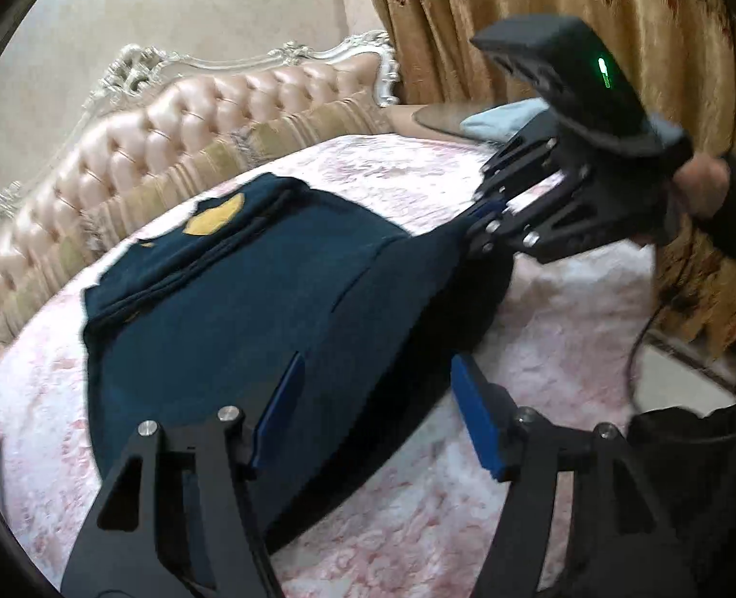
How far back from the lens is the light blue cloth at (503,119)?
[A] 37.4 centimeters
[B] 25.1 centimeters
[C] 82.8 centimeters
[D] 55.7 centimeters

A

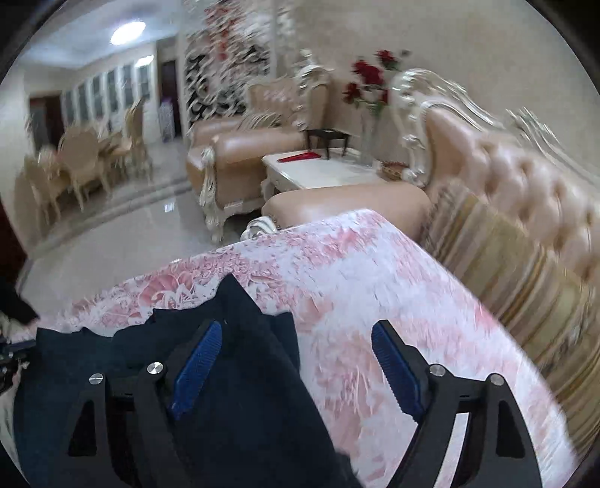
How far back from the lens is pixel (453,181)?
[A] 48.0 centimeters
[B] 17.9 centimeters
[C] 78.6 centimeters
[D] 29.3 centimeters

A

